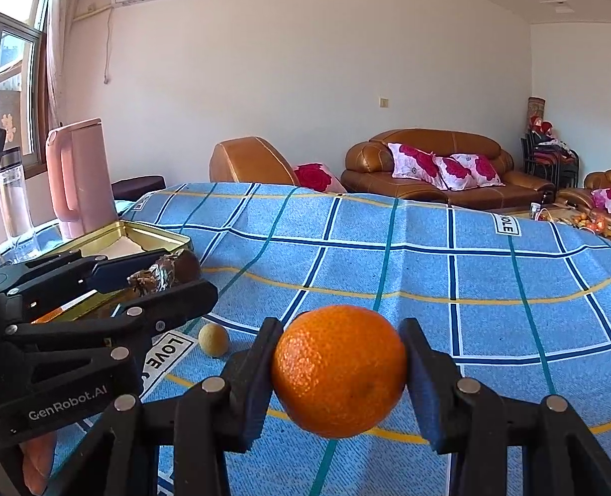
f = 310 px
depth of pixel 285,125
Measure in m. About 2.53 metres.
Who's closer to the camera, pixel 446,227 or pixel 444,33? Pixel 446,227.
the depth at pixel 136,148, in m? About 2.23 metres.
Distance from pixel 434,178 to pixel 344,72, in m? About 1.27 metres.
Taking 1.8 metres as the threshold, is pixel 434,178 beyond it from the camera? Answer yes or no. Yes.
